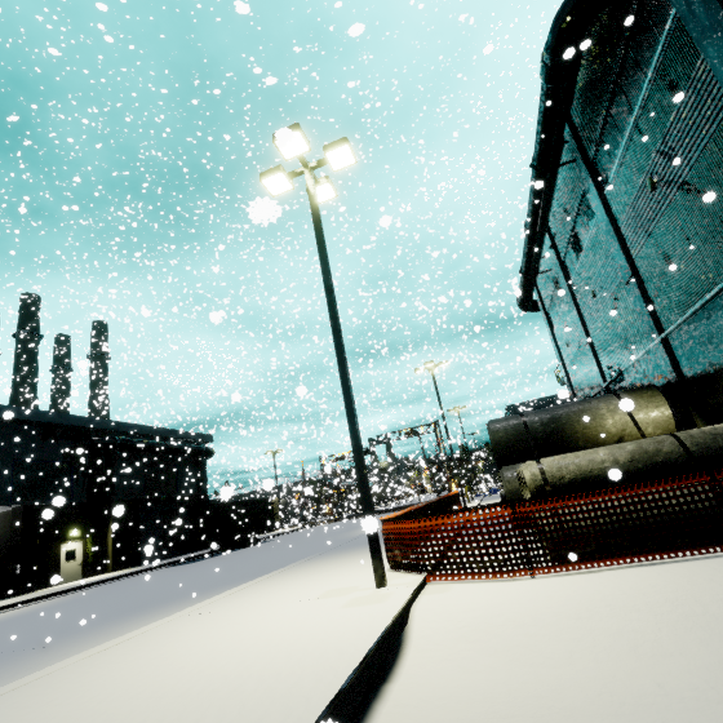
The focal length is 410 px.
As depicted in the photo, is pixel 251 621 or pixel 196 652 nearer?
pixel 196 652

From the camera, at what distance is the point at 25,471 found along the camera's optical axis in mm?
25425

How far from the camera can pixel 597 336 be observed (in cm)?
2121

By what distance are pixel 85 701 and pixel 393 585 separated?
15.5 ft

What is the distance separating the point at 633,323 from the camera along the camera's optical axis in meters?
16.5

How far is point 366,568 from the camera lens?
9934mm

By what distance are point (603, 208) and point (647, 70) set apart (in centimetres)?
501

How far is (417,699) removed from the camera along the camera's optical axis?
4.16 metres

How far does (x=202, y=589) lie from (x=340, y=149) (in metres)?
14.1

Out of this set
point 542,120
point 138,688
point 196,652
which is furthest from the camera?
point 542,120

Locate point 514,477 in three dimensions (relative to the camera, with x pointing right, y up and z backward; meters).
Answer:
(4.91, -3.73, -13.22)

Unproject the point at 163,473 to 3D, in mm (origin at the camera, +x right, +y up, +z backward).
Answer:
(-17437, -9856, -35977)

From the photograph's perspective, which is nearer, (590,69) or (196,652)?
(196,652)

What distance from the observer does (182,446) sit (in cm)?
3657

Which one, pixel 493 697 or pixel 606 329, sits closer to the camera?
pixel 493 697

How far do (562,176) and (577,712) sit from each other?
71.6 ft

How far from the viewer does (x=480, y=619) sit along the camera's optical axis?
18.0ft

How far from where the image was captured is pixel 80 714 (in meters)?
4.16

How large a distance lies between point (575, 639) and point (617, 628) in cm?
48

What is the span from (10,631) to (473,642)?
14.7m

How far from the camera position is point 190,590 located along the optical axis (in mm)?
13893

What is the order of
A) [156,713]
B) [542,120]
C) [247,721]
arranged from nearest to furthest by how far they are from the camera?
1. [247,721]
2. [156,713]
3. [542,120]

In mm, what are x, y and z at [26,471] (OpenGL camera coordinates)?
(-20932, -6920, -25503)
